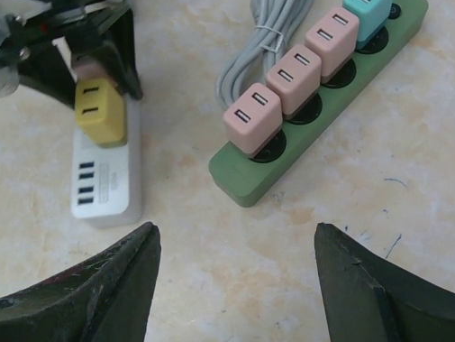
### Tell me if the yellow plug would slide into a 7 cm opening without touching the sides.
Yes

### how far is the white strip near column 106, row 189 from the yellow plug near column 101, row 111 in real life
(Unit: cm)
6.6

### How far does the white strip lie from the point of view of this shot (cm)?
31.7

